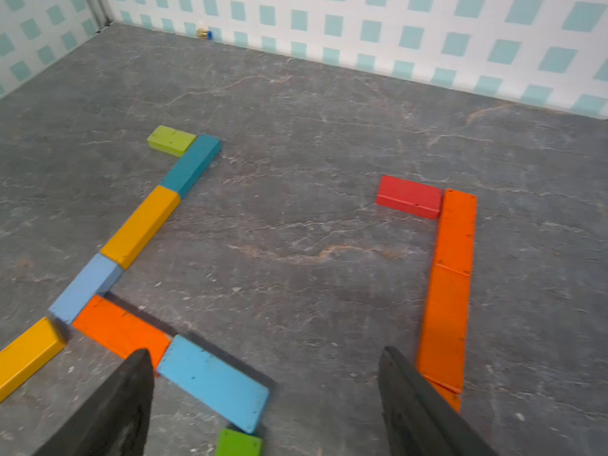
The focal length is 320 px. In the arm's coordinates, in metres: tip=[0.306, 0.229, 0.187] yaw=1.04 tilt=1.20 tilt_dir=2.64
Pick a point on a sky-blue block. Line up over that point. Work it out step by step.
Sky-blue block: at (213, 382)
Where the gripper would land: (288, 449)
Error right in the image ~ -0.055 m
Error up in the image ~ 0.036 m
Image right, in the arm's axes = (cos(yaw), sin(yaw)) = (cos(1.04), sin(1.04)) = (0.506, 0.862)
Image up, in the arm's axes = (-sin(yaw), cos(yaw)) = (-0.862, 0.506)
Move = error right * image right + error up * image up = -0.055 * (0.506, 0.862) + 0.036 * (-0.862, 0.506) = (-0.059, -0.029) m
New position = tip + move = (0.306, 0.229) + (-0.059, -0.029) = (0.247, 0.200) m
Distance to move = sqrt((-0.059)**2 + (-0.029)**2) = 0.066 m
Lined up to begin with (within 0.02 m)? 0.066 >= 0.02, so no
